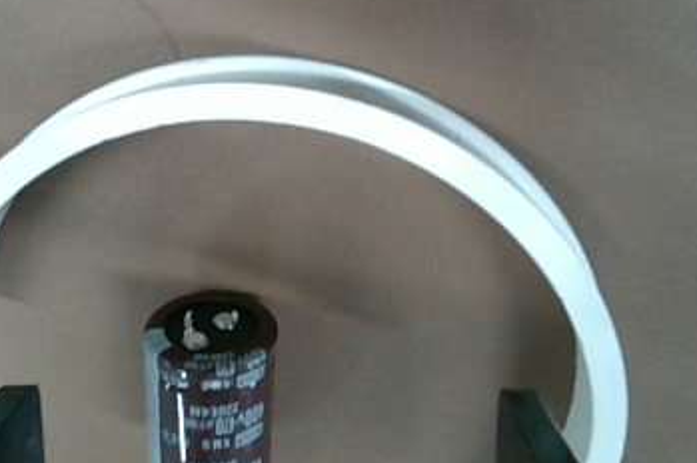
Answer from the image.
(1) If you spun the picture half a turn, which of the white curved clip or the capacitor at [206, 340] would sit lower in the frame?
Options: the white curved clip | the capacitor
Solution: the white curved clip
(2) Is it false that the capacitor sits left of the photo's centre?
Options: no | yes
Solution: no
